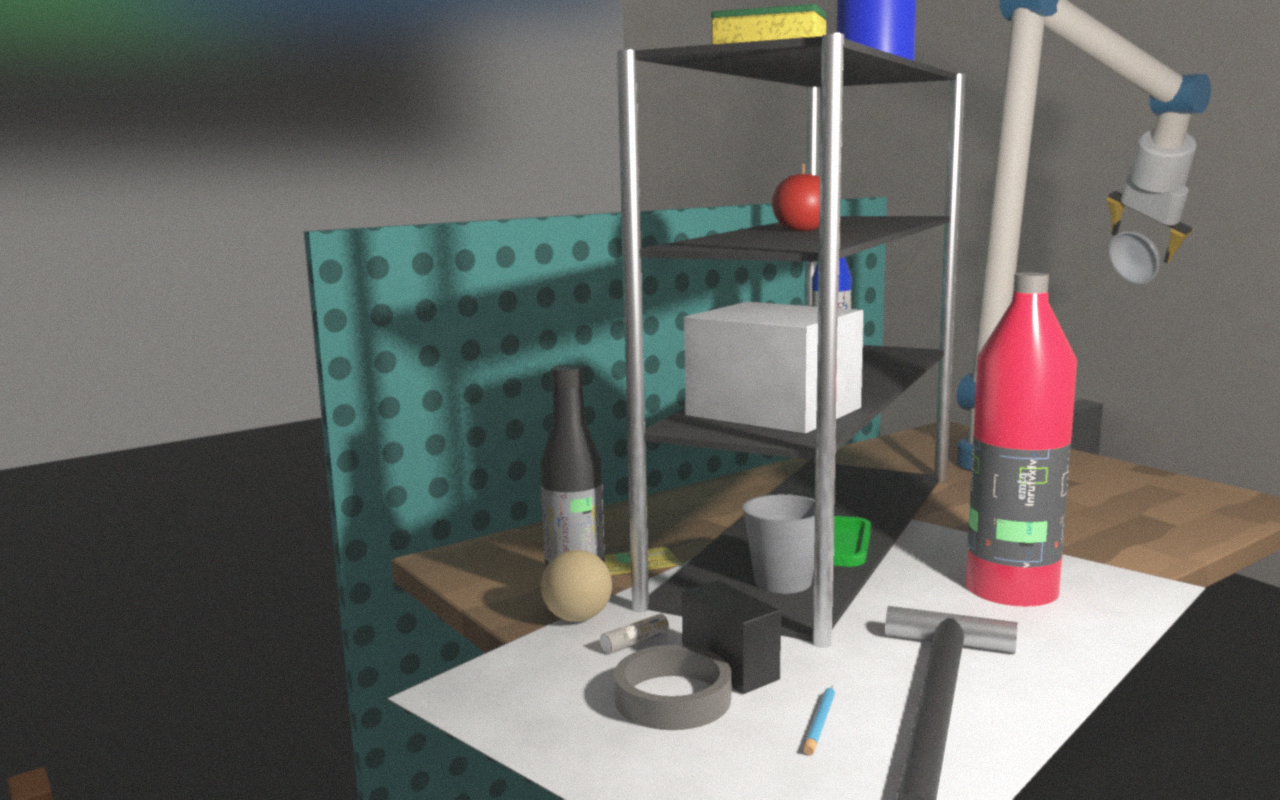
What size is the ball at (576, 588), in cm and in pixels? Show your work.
Real span ≈ 6.5 cm
Edge pixels: (576, 550), (576, 621)
Span in the image = 621 - 550 = 71 px
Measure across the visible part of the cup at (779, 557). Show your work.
Real span ≈ 10.2 cm
Edge pixels: (779, 495), (779, 592)
Span in the image = 592 - 495 = 97 px
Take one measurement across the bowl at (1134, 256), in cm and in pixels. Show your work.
Real span ≈ 8.4 cm
Edge pixels: (1115, 237), (1154, 276)
Span in the image = √((1154 - 1115)² + (276 - 237)²) = 55 px
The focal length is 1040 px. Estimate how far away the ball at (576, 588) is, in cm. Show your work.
Distance = focal length · real span / span in the image = 1040 · 6.5 / 71 = 95.2 cm
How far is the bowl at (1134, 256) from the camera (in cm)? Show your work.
Distance = focal length · real span / span in the image = 1040 · 8.4 / 55 = 158.8 cm
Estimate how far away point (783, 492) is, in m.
1.316
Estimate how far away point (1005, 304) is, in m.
1.365
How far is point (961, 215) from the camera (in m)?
3.842
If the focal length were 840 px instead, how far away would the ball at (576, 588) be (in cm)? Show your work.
Distance = focal length · real span / span in the image = 840 · 6.5 / 71 = 76.9 cm
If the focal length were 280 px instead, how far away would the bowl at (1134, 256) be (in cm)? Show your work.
Distance = focal length · real span / span in the image = 280 · 8.4 / 55 = 42.8 cm
